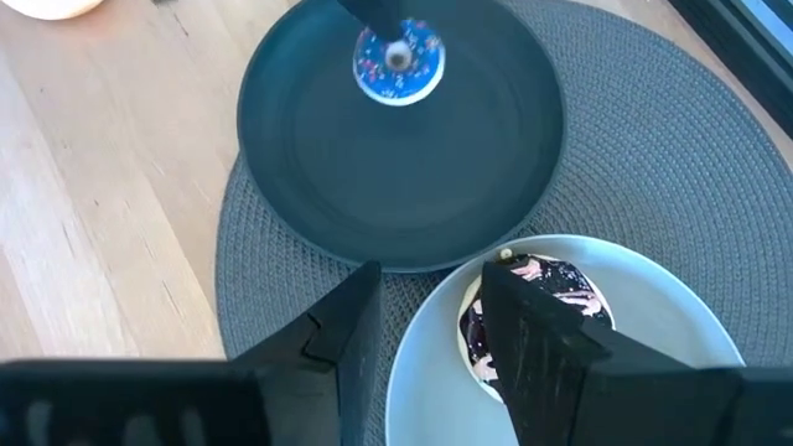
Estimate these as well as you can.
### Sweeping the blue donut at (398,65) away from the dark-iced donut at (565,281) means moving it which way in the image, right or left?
Left.

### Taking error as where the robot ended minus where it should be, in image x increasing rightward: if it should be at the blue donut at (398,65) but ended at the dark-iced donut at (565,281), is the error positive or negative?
Positive.

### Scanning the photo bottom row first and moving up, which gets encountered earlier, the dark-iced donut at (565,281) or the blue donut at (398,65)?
The dark-iced donut.

